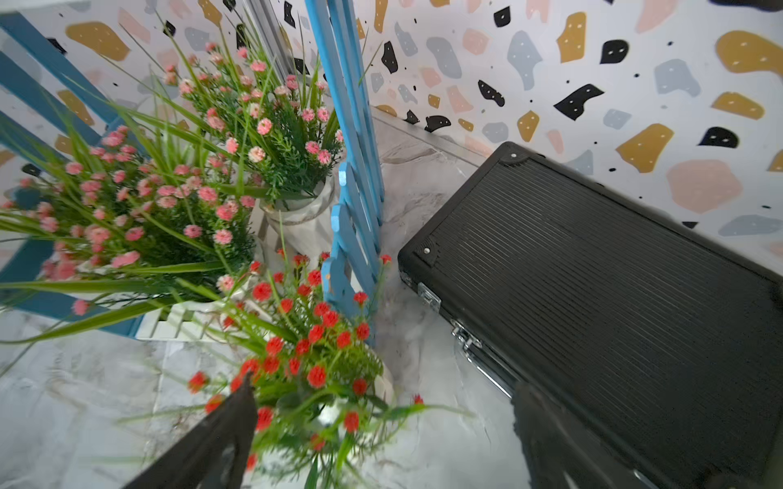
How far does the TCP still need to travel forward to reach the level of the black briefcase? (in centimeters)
Approx. 12.8 cm.

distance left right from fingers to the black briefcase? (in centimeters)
Right by 17.6 cm.

